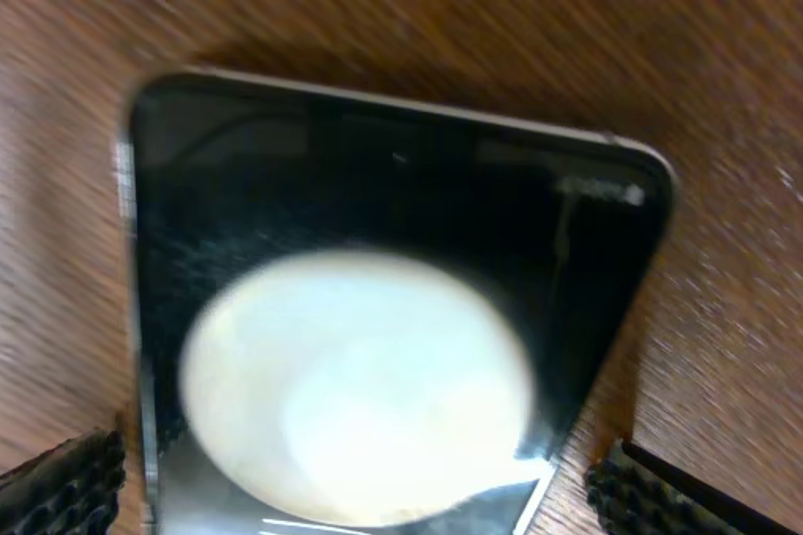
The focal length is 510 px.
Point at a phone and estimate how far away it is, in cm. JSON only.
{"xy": [278, 166], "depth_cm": 7.3}
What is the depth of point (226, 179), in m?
0.074
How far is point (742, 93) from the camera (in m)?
0.071
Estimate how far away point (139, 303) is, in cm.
8.6
